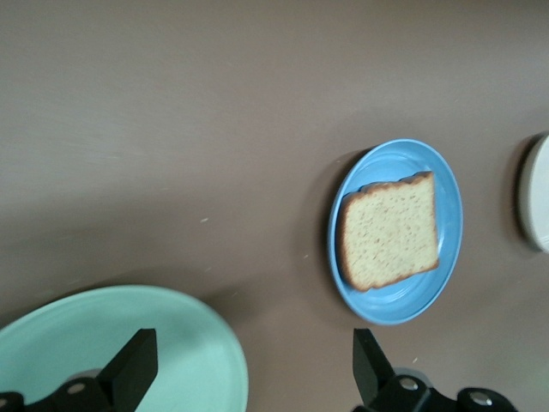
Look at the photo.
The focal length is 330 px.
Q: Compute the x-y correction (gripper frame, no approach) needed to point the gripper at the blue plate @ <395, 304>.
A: right by 14 centimeters; down by 6 centimeters
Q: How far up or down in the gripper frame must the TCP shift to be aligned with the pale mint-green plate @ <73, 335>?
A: down by 3 centimeters
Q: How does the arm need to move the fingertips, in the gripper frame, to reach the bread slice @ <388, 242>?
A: right by 13 centimeters; up by 1 centimeter; forward by 19 centimeters
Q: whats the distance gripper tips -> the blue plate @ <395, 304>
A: approx. 26 centimeters
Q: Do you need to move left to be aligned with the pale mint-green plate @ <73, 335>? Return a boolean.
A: true
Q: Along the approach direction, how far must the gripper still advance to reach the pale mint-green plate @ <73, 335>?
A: approx. 6 centimeters
